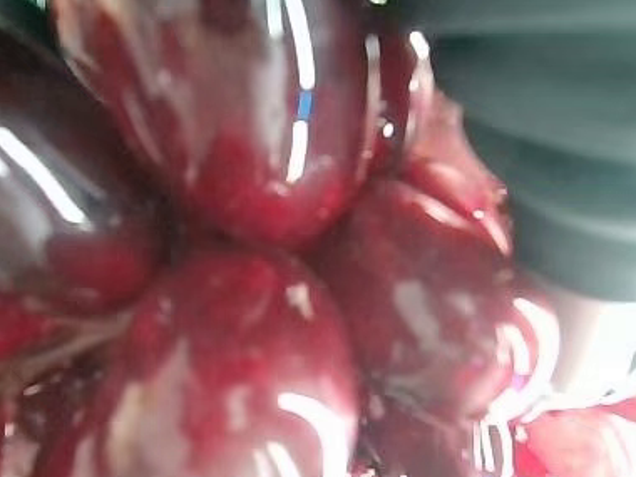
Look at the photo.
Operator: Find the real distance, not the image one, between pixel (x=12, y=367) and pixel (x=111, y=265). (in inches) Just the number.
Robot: 0.9
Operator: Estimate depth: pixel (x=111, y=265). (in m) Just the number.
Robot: 0.060
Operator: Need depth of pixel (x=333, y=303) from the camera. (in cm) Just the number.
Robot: 6.3
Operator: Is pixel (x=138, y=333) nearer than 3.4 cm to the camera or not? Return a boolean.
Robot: False
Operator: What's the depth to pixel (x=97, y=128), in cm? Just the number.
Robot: 6.0
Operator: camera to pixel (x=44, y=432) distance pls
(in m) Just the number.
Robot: 0.066
